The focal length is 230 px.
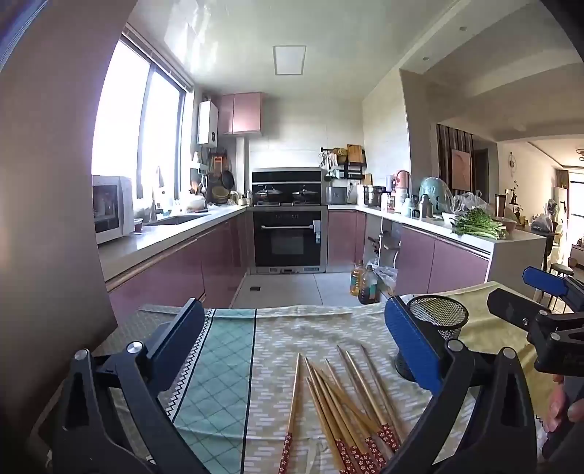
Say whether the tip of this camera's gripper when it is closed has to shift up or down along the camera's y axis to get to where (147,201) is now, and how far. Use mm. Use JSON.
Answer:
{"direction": "up", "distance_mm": 269}

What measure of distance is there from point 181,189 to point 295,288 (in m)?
1.609

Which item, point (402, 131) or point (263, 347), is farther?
point (402, 131)

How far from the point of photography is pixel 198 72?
5.756 ft

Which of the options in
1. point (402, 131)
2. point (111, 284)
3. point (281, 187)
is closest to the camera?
point (111, 284)

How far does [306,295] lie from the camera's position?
2091 millimetres

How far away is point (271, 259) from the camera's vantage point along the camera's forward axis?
259.1 centimetres

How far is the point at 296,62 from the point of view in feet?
5.809

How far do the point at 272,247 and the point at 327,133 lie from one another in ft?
5.604

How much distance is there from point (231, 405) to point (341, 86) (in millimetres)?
2975

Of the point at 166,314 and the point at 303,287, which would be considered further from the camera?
the point at 303,287

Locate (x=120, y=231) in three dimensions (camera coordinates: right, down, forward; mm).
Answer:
(-679, -18, 686)

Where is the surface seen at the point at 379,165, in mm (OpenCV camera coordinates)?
(1023, -845, 2464)

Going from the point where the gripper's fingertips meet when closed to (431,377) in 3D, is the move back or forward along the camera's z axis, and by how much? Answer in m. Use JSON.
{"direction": "back", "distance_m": 0.072}

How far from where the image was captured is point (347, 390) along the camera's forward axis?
0.746ft

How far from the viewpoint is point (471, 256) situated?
74.0cm

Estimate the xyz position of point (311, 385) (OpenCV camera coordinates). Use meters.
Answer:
(0.023, 0.192, 0.241)

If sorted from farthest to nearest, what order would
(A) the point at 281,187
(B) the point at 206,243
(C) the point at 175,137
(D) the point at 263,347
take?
(A) the point at 281,187
(C) the point at 175,137
(B) the point at 206,243
(D) the point at 263,347

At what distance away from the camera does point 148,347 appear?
0.065 m

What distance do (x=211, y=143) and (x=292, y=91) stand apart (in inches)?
49.15

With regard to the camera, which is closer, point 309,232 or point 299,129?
point 309,232

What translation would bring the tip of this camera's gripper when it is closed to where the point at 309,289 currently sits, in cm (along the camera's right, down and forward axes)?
(16.0, 50.4, 209.6)

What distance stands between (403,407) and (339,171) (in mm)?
2967

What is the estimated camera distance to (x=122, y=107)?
1048 millimetres

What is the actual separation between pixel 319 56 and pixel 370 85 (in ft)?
2.817

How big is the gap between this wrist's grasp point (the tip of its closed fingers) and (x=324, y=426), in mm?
176

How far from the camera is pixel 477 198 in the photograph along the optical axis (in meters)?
1.002
